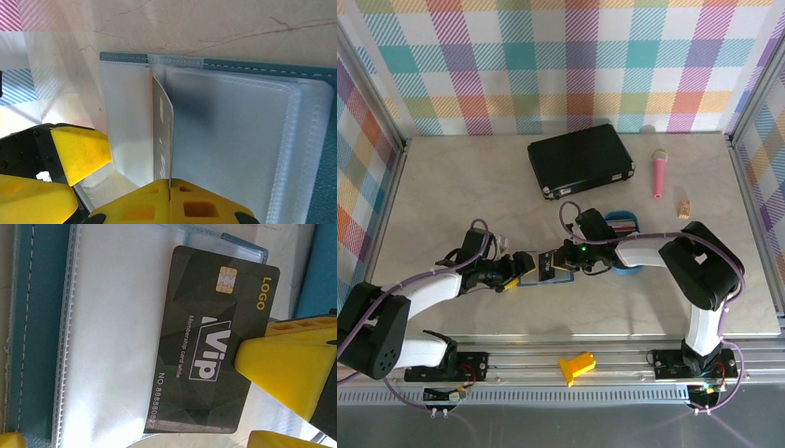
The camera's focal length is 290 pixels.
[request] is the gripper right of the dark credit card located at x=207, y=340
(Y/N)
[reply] N.
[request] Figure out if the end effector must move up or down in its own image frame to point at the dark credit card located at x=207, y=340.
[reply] Up.
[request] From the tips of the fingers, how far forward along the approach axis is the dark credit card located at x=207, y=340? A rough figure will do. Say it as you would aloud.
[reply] Five centimetres.
